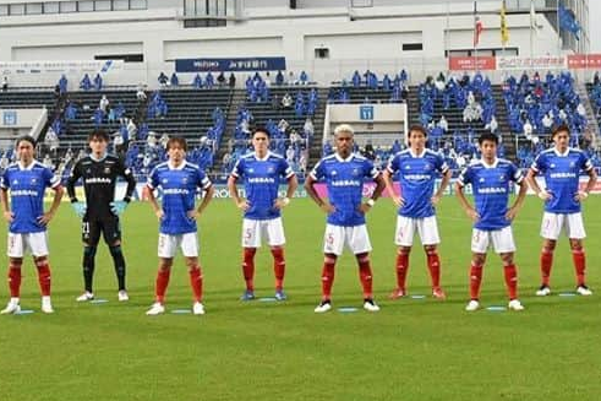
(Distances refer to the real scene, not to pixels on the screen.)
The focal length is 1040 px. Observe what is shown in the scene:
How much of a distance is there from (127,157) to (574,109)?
21.4m

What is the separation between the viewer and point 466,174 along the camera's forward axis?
1316 centimetres

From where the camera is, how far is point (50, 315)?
513 inches

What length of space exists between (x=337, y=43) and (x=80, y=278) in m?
50.1

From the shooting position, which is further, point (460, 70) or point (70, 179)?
point (460, 70)

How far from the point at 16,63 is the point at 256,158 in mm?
46631

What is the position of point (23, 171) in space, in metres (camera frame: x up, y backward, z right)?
(0.40, -13.79, -3.55)

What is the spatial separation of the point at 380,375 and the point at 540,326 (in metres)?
2.89

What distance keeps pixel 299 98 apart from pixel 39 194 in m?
38.9

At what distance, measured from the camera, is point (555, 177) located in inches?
535

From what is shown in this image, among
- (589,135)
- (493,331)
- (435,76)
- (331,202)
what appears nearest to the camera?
(493,331)

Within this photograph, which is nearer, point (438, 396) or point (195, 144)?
point (438, 396)

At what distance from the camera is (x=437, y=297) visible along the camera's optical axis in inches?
529

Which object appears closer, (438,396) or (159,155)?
(438,396)

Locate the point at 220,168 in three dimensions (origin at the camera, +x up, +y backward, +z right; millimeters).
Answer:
(1461, -47428, -3552)

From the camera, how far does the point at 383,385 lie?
28.3 ft

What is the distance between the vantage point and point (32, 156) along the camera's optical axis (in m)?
13.9

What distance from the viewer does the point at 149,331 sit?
1168 centimetres

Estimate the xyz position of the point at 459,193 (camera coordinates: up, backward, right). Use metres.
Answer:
(0.09, -13.29, 2.04)

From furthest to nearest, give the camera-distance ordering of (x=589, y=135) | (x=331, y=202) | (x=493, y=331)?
(x=589, y=135) > (x=331, y=202) > (x=493, y=331)

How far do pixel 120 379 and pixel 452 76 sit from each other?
46.7 m

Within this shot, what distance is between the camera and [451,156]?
42.6 meters

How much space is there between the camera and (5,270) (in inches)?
706
